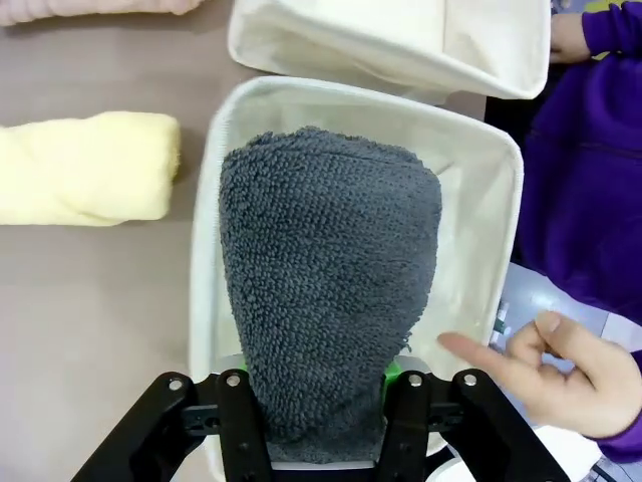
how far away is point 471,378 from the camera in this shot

Roughly 10.4 cm from the viewpoint.

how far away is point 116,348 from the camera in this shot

Roughly 29.3 cm from the viewpoint.

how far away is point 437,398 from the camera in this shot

Roughly 10.3 cm from the viewpoint.

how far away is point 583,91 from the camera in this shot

Roughly 36.3 cm from the viewpoint.

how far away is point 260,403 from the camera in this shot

Roughly 10.1 cm from the viewpoint.

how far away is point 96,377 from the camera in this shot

Roughly 29.2 cm from the viewpoint.

